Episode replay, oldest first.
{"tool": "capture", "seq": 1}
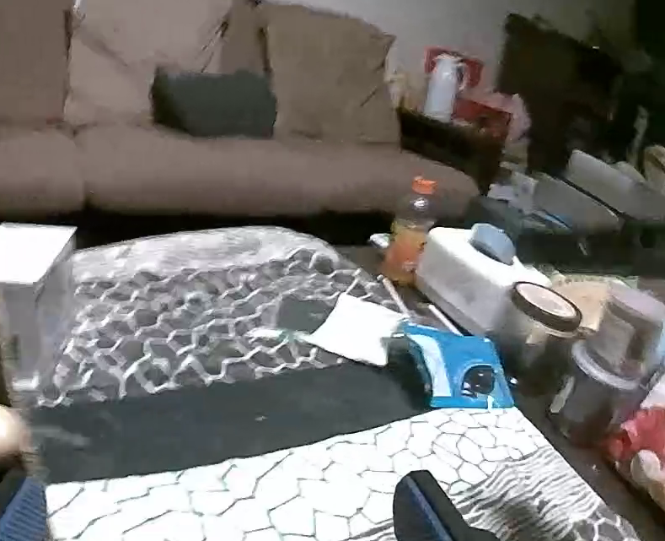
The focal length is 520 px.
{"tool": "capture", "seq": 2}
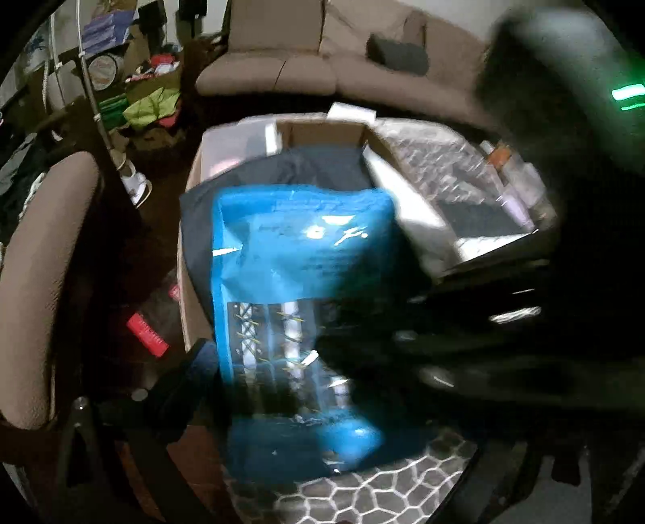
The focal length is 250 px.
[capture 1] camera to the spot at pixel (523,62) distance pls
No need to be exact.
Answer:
The spot at pixel (523,62) appears at a camera distance of 257 cm.
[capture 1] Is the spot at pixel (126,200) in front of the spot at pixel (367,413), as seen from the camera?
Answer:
no
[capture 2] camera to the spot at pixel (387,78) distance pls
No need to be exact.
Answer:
The depth at the spot at pixel (387,78) is 90 cm.
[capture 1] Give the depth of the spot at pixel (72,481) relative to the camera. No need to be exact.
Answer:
The spot at pixel (72,481) is at a depth of 30 cm.
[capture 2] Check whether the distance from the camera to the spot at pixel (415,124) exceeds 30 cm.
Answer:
yes
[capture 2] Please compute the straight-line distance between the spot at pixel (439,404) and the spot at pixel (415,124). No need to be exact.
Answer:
The real-world distance between the spot at pixel (439,404) and the spot at pixel (415,124) is approximately 69 cm.
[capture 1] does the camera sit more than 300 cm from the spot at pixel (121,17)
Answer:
no
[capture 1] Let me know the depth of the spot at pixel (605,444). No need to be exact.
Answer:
Seen from the camera, the spot at pixel (605,444) lies at a depth of 50 cm.
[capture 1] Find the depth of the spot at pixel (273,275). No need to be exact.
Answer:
The camera is separated from the spot at pixel (273,275) by 68 cm.
